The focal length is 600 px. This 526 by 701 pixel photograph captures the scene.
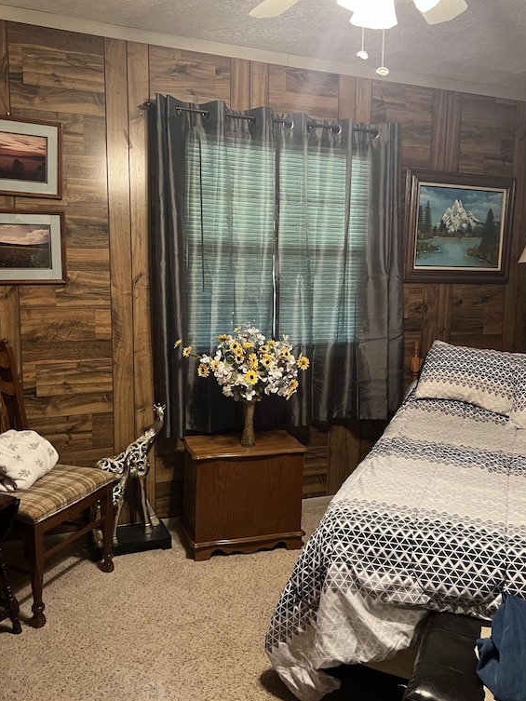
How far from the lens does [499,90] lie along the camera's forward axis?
3843 millimetres

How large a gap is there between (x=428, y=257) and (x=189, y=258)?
160 centimetres

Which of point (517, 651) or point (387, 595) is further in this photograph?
point (387, 595)

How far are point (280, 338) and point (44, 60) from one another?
1.86 m

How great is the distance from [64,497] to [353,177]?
2333 millimetres

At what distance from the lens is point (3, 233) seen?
2881mm

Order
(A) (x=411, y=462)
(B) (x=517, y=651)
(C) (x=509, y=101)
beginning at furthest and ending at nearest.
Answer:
(C) (x=509, y=101)
(A) (x=411, y=462)
(B) (x=517, y=651)

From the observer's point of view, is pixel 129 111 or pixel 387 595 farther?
pixel 129 111

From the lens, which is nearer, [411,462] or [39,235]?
[411,462]

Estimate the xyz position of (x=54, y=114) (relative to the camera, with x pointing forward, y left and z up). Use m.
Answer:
(2.92, 1.03, 1.17)

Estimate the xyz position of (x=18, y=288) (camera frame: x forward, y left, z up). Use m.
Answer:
(2.96, 1.22, 0.31)

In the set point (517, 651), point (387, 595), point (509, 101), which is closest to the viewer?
point (517, 651)

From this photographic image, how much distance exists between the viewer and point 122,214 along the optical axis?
311cm

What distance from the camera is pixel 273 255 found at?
11.0 feet

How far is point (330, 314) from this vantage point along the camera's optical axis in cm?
352

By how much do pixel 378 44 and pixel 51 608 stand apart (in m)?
3.18

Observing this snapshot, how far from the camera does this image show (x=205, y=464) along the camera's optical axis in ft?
9.82

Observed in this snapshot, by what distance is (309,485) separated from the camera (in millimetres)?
3771

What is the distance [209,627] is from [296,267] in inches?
74.9

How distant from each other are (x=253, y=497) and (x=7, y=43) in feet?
8.23

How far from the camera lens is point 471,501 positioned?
2134mm

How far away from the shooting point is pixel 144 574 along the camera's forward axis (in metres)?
2.90

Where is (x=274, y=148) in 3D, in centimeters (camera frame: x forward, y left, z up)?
(326, -6, 112)
